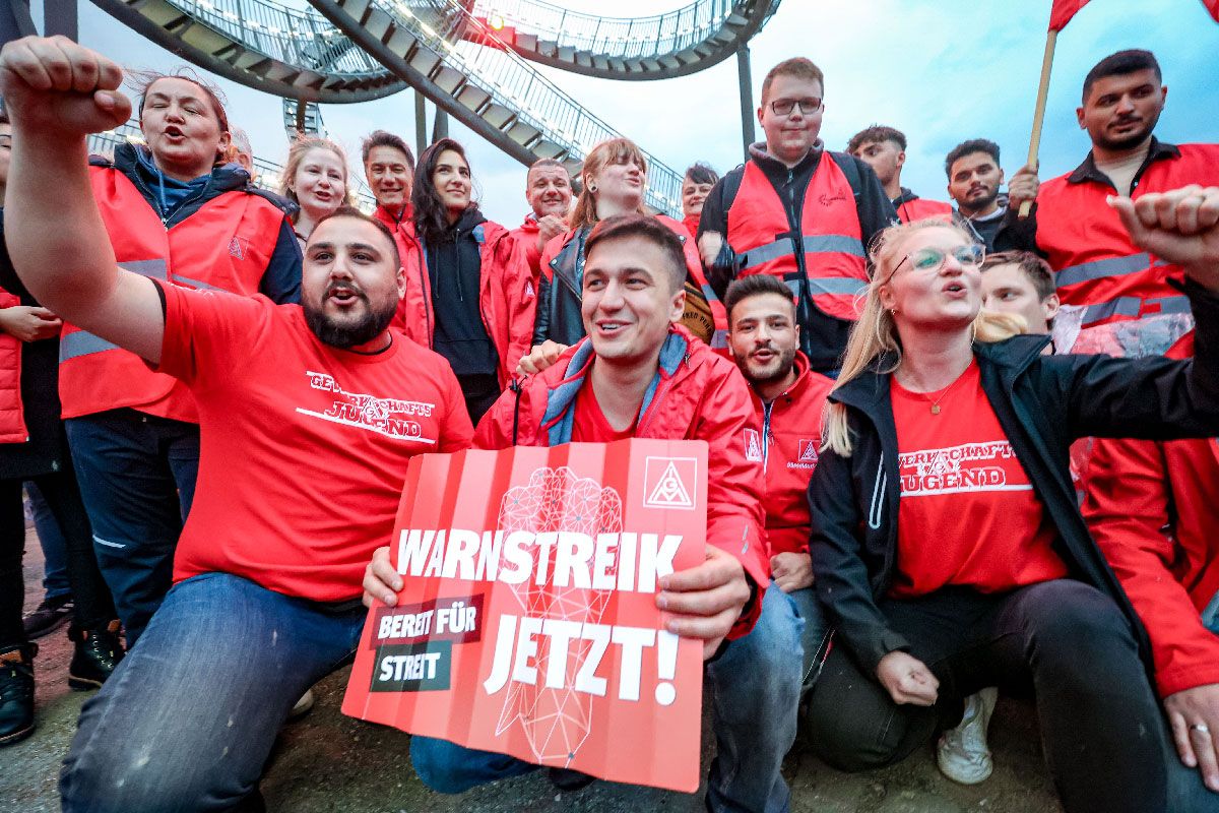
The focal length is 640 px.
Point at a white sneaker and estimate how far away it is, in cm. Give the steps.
Pixel: (969, 741)
Edges: (956, 782), (987, 688)
Size in pixels = √((987 - 956)² + (782 - 688)²) = 99 px
Physical size ≈ 17.8 cm
Depth = focal length · physical size / size in pixels = 640 · 17.8 / 99 = 115.1 cm
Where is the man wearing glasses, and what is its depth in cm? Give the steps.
Pixel: (796, 213)
Edges: (779, 65), (816, 370)
Size in pixels = √((816 - 779)² + (370 - 65)²) = 307 px
Physical size ≈ 89.9 cm
Depth = focal length · physical size / size in pixels = 640 · 89.9 / 307 = 187.4 cm
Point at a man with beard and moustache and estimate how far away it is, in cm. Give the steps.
Pixel: (782, 442)
Edges: (761, 274), (809, 688)
Size in pixels = √((809 - 761)² + (688 - 274)²) = 417 px
Physical size ≈ 98.2 cm
Depth = focal length · physical size / size in pixels = 640 · 98.2 / 417 = 150.7 cm
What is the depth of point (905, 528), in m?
1.13
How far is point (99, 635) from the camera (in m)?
1.45
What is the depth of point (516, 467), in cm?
95.8
